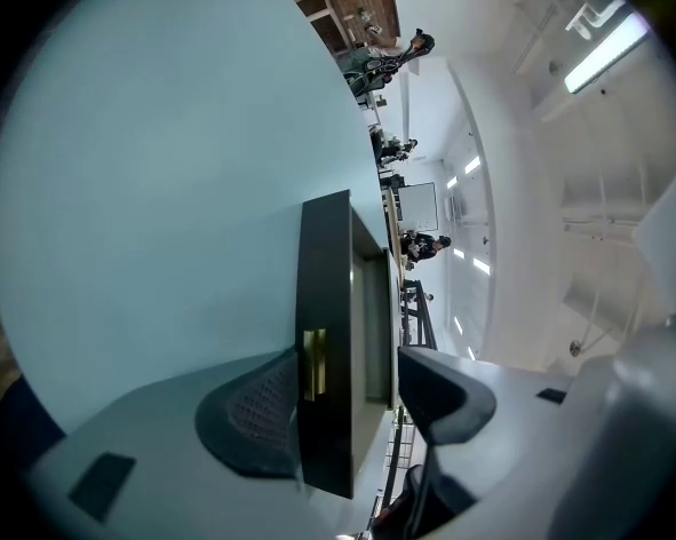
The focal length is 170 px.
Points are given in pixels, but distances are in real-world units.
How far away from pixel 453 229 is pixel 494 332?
13.190 ft

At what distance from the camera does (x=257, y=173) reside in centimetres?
9.0

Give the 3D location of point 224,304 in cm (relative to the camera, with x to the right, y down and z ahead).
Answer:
(-5.0, 1.5, 6.9)

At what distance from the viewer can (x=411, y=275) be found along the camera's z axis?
564.3cm

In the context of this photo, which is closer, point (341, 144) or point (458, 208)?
point (341, 144)

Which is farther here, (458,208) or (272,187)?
(458,208)

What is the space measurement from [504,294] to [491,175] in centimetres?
168.7

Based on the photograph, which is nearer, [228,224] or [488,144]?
[228,224]

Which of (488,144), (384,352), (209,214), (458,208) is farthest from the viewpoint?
(458,208)

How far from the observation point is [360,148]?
0.40m

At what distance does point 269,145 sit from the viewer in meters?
0.10

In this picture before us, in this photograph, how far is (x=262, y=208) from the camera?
0.310 ft

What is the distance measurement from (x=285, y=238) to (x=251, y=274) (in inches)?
1.47

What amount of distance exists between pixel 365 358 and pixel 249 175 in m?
0.25

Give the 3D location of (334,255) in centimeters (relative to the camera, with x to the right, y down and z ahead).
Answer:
(-0.2, -0.9, 11.0)

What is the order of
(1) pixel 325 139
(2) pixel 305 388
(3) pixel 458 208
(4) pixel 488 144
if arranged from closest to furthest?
(2) pixel 305 388, (1) pixel 325 139, (4) pixel 488 144, (3) pixel 458 208

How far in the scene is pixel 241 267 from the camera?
7.9 centimetres

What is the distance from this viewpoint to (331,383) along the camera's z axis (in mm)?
93

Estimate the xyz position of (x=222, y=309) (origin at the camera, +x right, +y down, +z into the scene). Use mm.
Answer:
(-51, 17, 68)

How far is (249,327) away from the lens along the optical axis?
0.08 m

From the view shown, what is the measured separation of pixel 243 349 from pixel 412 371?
3.28 inches

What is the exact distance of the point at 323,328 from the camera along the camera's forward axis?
10.2 centimetres

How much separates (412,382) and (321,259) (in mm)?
89
